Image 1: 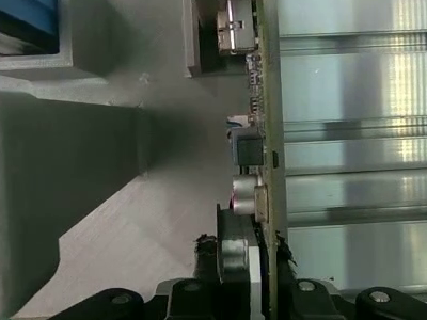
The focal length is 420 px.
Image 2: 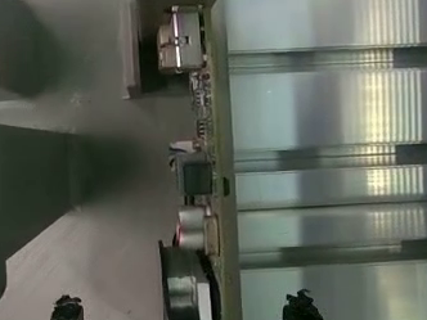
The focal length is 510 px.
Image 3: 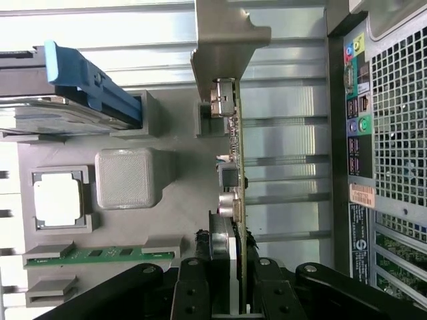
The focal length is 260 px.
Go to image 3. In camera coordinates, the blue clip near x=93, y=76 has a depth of 5 in.
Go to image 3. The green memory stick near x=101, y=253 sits 10 in from the camera.
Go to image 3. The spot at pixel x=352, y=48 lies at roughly 9 in from the camera.
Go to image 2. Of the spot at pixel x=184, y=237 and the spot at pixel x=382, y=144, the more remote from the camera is the spot at pixel x=382, y=144.
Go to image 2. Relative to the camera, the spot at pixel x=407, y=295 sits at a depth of 9 in.
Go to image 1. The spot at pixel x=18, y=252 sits 2 in from the camera.
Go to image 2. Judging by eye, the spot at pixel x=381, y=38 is 8 in from the camera.
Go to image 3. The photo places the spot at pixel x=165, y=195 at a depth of 10 in.
